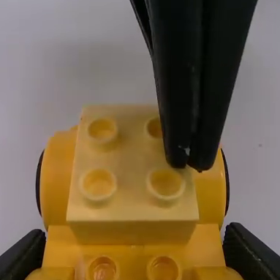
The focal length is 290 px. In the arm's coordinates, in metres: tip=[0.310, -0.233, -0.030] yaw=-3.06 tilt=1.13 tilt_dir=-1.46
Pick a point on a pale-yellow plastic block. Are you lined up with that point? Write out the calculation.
Pale-yellow plastic block: at (128, 199)
Going straight down, the gripper lands at: (132, 242)
Gap right in the image: about 0.002 m
Gap up in the image: about 0.000 m
Image right, in the arm's axes = (cos(yaw), sin(yaw)) = (cos(-3.06), sin(-3.06)) = (-0.997, -0.082)
Image up, in the arm's axes = (-sin(yaw), cos(yaw)) = (0.082, -0.997)
Move = gap right * image right + gap up * image up = 0.002 * (-0.997, -0.082) + 0.000 * (0.082, -0.997) = (-0.002, 0.000) m
New position = tip + move = (0.310, -0.233) + (-0.002, 0.000) = (0.308, -0.233) m
Length of the move = sqrt((-0.002)^2 + 0.000^2) = 0.002 m
Lined up (within 0.02 m)? 0.002 < 0.02, so yes
